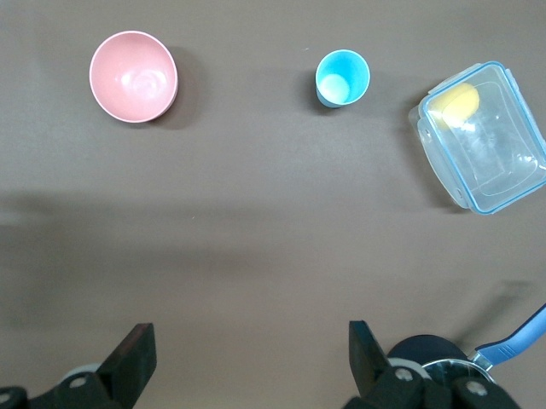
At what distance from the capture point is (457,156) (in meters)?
0.492

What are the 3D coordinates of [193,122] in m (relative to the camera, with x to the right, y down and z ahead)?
(-0.139, -0.142, 0.561)

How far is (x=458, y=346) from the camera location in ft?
1.966

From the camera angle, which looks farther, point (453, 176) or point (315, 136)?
point (315, 136)

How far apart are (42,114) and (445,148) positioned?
0.659 meters

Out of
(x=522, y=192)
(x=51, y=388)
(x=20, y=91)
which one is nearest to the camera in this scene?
(x=522, y=192)

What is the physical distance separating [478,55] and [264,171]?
40.4 centimetres

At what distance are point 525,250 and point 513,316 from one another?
0.124 metres

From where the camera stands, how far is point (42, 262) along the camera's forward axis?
1.939 feet

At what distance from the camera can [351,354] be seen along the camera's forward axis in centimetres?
14.4

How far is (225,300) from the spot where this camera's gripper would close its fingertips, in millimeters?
451

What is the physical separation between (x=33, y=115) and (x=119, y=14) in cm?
22.8

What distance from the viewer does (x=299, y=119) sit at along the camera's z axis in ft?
1.831

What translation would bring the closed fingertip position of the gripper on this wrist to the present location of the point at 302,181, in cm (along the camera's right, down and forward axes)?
(5.8, -10.2, 40.5)

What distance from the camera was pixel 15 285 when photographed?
1.956ft

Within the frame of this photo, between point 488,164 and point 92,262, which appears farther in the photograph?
point 92,262

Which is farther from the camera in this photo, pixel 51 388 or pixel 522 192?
pixel 51 388

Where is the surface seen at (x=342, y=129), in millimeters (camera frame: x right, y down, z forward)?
(114, -130, 559)

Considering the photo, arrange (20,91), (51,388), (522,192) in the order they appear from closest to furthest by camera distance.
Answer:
(522,192)
(20,91)
(51,388)

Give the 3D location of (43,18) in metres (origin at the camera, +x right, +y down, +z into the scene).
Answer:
(-0.385, -0.313, 0.545)

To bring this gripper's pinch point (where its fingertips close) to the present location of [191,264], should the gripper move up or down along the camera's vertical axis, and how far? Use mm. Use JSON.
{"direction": "down", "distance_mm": 45}

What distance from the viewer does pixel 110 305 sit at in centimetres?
59.9

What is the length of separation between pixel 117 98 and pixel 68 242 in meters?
0.272

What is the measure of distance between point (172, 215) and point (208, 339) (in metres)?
0.238

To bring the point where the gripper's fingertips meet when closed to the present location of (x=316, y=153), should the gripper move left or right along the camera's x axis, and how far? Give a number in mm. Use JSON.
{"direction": "right", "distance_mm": 82}

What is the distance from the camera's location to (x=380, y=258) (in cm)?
58.2

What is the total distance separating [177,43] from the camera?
1.795ft
